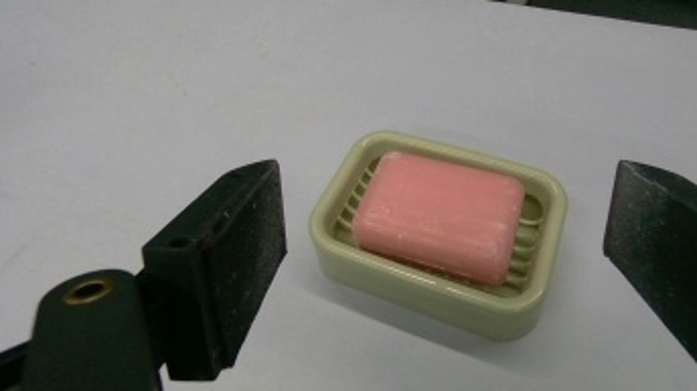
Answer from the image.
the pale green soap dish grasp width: 12 cm
